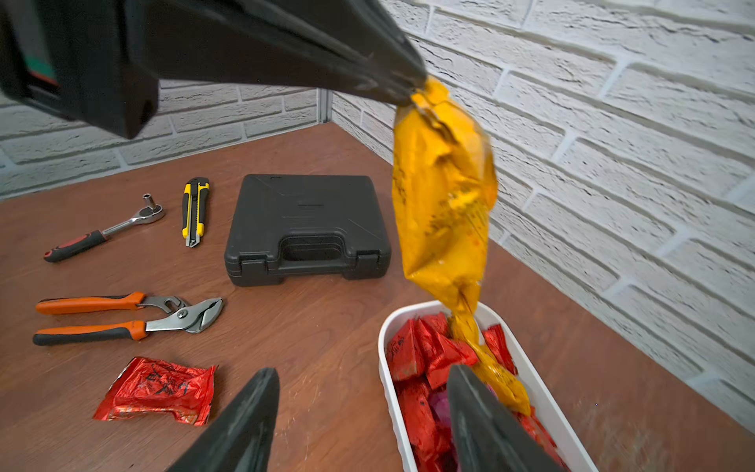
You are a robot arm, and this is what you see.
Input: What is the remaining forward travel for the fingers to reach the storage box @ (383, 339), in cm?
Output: 15.3 cm
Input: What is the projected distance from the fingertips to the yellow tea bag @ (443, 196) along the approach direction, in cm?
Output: 3.1 cm
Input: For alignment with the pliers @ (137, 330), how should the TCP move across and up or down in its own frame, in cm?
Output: Left 27.0 cm, then down 14.7 cm
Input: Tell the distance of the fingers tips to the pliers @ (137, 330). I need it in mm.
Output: 349 mm
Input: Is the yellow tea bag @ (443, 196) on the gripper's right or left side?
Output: Right
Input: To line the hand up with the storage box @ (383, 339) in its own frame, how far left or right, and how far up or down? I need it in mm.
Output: Right 19 mm, then down 145 mm
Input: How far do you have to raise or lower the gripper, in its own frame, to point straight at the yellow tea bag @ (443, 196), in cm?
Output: Up 5.5 cm
